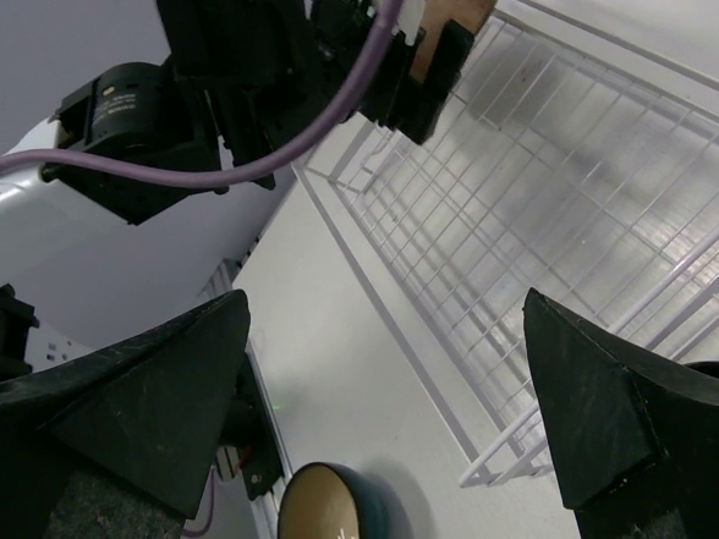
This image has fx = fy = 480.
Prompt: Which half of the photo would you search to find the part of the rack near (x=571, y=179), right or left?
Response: right

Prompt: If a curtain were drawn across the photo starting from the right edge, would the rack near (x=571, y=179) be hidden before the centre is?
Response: yes

